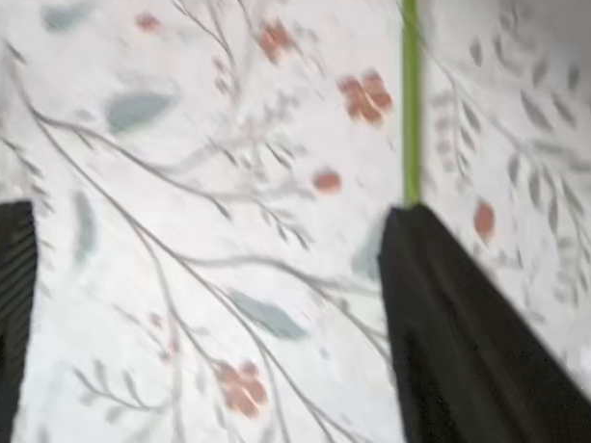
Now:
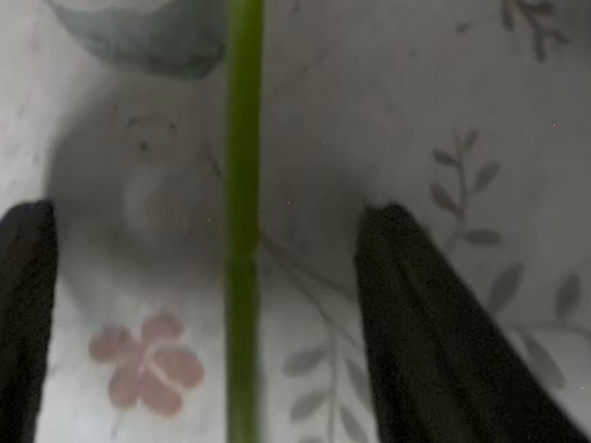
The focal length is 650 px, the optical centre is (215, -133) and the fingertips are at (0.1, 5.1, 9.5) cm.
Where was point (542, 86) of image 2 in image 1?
out of view
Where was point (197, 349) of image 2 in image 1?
[389, 89]
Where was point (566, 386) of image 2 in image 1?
[577, 127]
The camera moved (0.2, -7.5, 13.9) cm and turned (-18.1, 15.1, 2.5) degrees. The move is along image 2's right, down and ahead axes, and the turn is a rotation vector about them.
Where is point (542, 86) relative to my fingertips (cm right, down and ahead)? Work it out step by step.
Match in image 1: out of view, so can't triangulate
Depth by eye ≈ 9.9 cm
Right of the camera ≈ 5.0 cm
Down from the camera ≈ 3.1 cm
From the fingertips = (right, down, depth) − fingertips = (5.0, 3.1, 9.9) − (0.1, 5.1, 9.5) = (4.9, -2.0, 0.4) cm
Between the fingers? maybe
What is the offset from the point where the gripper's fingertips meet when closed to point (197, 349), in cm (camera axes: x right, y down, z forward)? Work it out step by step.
Match in image 1: (389, 89)
Lens distortion: small
With the camera's turn undone = (389, 89) rotated by (18.1, -15.1, -2.5) degrees = (213, -133)
Disparity in y = -133 − 349 = -482 px
Pixels from centre = -133 − (-133) = 0 px
Depth = (focal length × move down − pixels from centre × move ahead) ÷ disparity = (650 × (-7.5) − 0 × 13.9) ÷ (-482) = (-4875 − 0) ÷ (-482) = -4875 ÷ (-482) = 10.1 cm
Right of the camera ≈ -0.3 cm
Down from the camera ≈ 7.0 cm
From the fingertips = (right, down, depth) − fingertips = (-0.3, 7.0, 10.1) − (0.1, 5.1, 9.5) = (-0.4, 1.9, 0.6) cm
Between the fingers? no
